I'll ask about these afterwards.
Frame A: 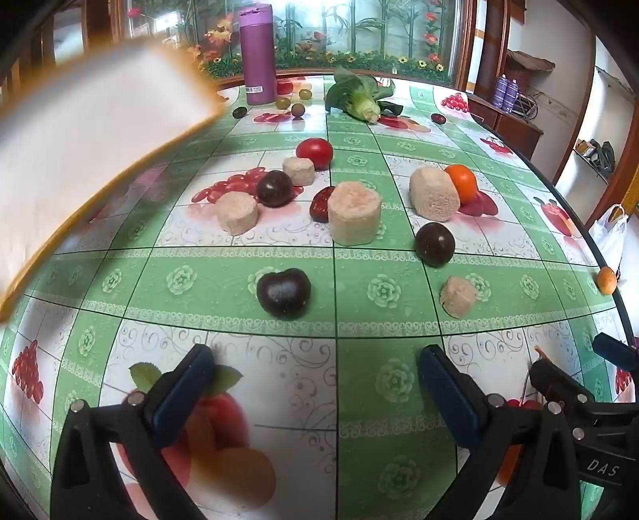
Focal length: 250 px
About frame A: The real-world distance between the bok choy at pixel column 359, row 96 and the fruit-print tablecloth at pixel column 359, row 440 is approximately 38.9 cm.
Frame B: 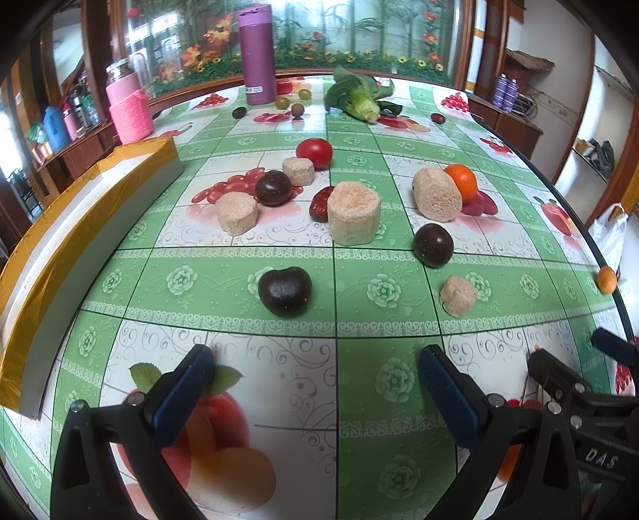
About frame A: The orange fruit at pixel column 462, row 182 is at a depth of 16.6 cm.
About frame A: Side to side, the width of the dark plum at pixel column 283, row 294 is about 2.7 cm.
